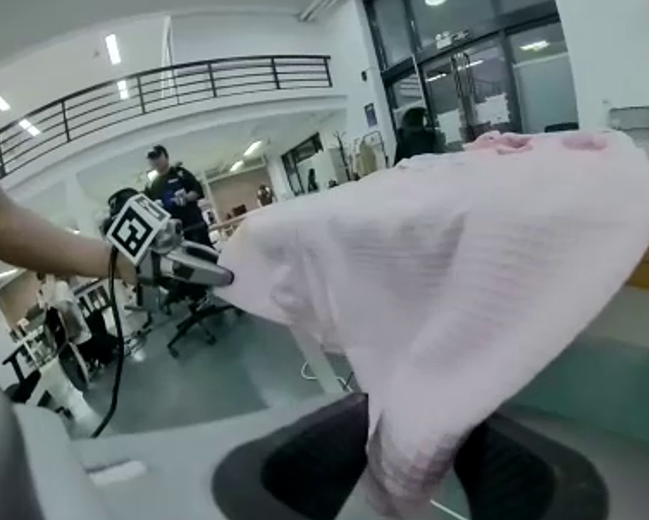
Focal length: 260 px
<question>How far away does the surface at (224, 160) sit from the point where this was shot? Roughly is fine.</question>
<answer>662 centimeters.</answer>
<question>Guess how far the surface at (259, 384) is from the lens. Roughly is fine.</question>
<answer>138 centimeters.</answer>
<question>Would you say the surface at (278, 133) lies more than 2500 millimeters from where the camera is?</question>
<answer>Yes.</answer>
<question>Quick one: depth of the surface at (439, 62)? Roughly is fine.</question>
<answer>356 centimeters.</answer>
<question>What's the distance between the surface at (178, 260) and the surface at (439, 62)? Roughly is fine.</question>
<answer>508 centimeters.</answer>
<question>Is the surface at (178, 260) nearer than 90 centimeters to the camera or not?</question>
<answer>Yes.</answer>
